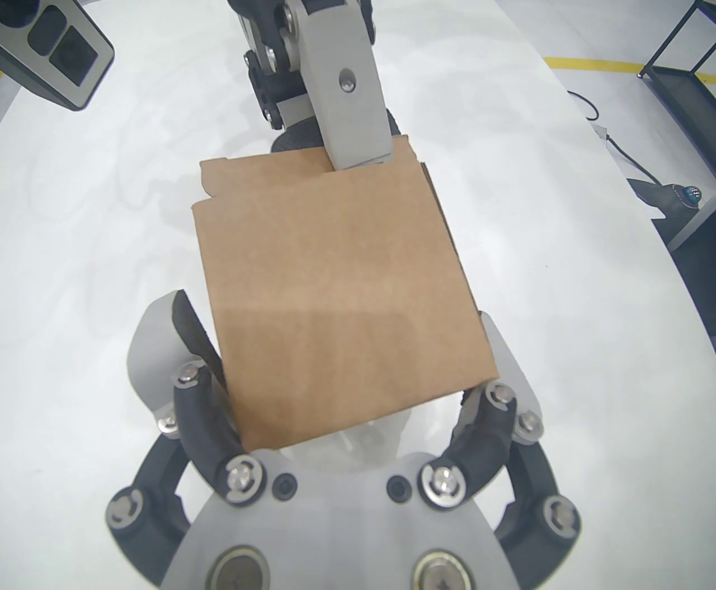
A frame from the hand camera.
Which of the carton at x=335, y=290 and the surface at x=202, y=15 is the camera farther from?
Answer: the surface at x=202, y=15
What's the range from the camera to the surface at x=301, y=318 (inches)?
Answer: ~3.2 in
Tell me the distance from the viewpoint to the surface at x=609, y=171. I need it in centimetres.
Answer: ~22.6 cm
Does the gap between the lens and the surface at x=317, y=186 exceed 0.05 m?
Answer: yes
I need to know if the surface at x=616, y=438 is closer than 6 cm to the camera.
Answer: no
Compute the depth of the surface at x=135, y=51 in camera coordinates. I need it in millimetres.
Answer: ~265 mm
